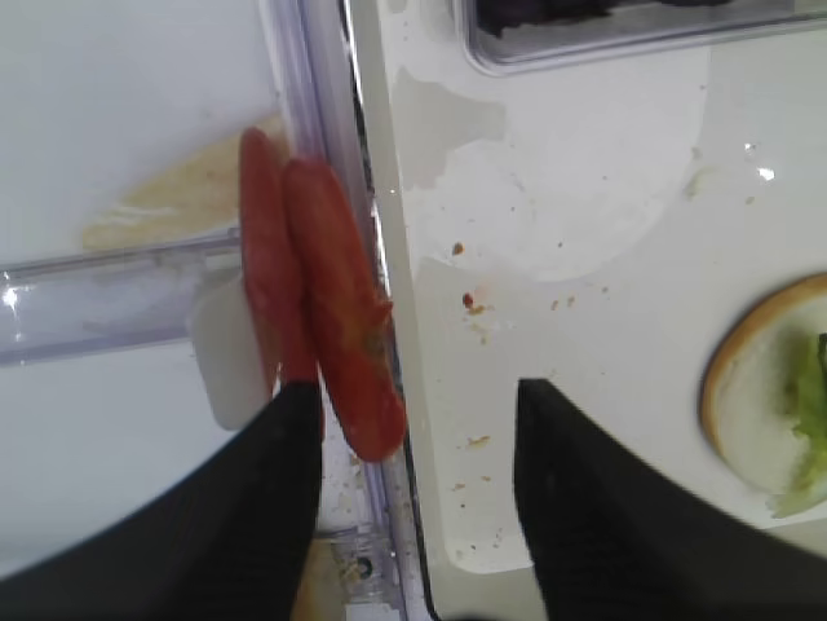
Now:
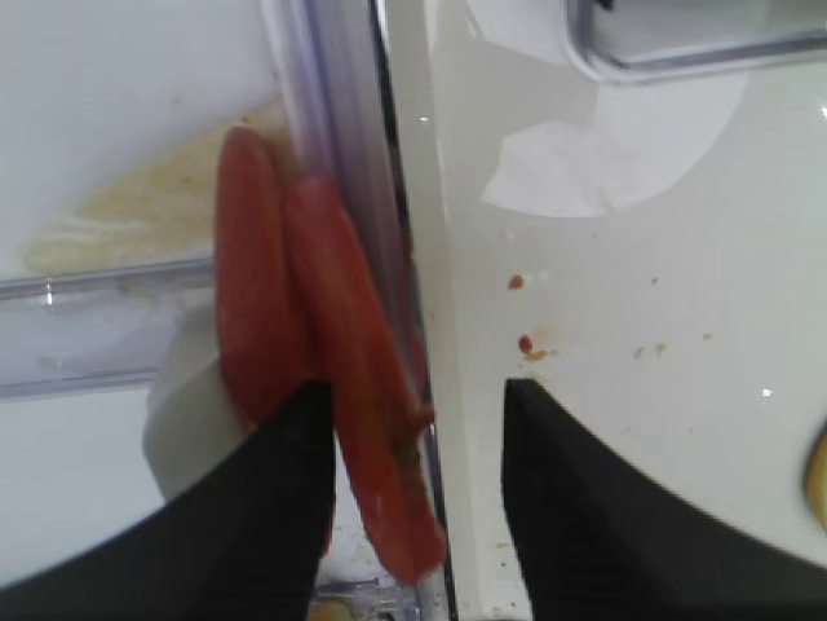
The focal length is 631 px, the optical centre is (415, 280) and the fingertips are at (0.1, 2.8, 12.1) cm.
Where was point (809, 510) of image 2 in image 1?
[706, 439]
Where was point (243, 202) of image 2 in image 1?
[259, 171]
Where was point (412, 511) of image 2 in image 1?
[383, 388]
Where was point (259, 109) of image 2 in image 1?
[263, 120]
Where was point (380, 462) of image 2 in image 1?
[354, 362]
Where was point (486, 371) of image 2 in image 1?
[438, 323]
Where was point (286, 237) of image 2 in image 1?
[286, 203]
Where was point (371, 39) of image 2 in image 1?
[347, 60]
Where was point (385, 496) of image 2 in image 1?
[358, 389]
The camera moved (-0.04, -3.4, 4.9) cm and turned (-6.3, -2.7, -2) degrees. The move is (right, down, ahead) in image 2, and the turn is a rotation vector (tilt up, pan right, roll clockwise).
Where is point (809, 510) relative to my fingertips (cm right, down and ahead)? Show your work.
In image 1: (706, 439)
Lens distortion: small
Corrected for the turn = (706, 439) rotated by (6.3, 2.7, 2) degrees = (731, 380)
Disparity in y = 380 − 510 = -130 px
Pixels from centre = 380 − 280 = 100 px
Depth = (focal length × move down − pixels from centre × move ahead) / disparity = (631 × (-3.4) − 100 × 4.9) / (-130) = (-2145.4 − 490) / (-130) = -2635.4 / (-130) = 20.3 cm
Right of the camera = (x − centre x) × depth / focal length = (809 − 415) × 20.3 / 631 = 12.7 cm
Down from the camera = (y − centre y) × depth / focal length = (510 − 280) × 20.3 / 631 = 7.4 cm
From the fingertips = (right, down, depth) − fingertips = (12.7, 7.4, 20.3) − (0.1, 2.8, 12.1) = (12.6, 4.6, 8.2) cm
Between the fingers? no
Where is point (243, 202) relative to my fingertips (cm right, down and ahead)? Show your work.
In image 1: (259, 171)
Lens distortion: small
Corrected for the turn = (259, 171) rotated by (6.3, 2.7, 2) degrees = (292, 94)
Disparity in y = 94 − 202 = -108 px
Pixels from centre = 94 − 280 = -186 px
Depth = (focal length × move down − pixels from centre × move ahead) / disparity = (631 × (-3.4) − (-186) × 4.9) / (-108) = (-2145.4 − (-911.4)) / (-108) = -1234 / (-108) = 11.4 cm
Right of the camera = (x − centre x) × depth / focal length = (243 − 415) × 11.4 / 631 = -3.1 cm
Down from the camera = (y − centre y) × depth / focal length = (202 − 280) × 11.4 / 631 = -1.4 cm
From the fingertips = (right, down, depth) − fingertips = (-3.1, -1.4, 11.4) − (0.1, 2.8, 12.1) = (-3.2, -4.2, -0.7) cm
Between the fingers? no
